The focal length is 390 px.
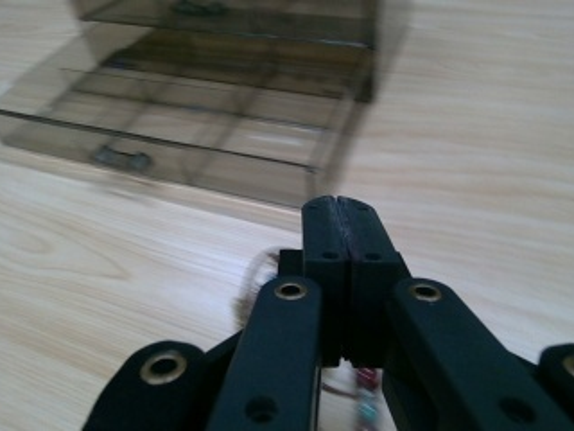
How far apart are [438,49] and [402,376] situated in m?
0.29

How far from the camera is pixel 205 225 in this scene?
0.647 feet

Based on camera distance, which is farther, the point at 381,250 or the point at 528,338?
the point at 528,338

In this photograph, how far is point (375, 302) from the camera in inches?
3.04

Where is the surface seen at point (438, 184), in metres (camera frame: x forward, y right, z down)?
(0.200, 0.079, -0.016)

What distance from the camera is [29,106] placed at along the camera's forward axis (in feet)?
0.91

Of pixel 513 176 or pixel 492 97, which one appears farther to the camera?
pixel 492 97

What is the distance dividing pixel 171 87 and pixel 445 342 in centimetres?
28.1

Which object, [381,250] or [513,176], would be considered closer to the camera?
[381,250]

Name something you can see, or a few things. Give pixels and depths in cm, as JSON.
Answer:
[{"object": "box", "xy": [219, 99], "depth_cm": 27.4}]

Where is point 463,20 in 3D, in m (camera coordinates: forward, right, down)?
(0.323, 0.150, -0.165)

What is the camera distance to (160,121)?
0.26 meters

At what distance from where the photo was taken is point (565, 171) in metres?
0.20

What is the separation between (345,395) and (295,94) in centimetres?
20.0

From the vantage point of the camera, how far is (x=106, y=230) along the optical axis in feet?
0.66

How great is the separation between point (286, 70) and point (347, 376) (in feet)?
0.74

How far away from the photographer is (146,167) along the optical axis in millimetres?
210

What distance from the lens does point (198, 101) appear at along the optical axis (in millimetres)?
275
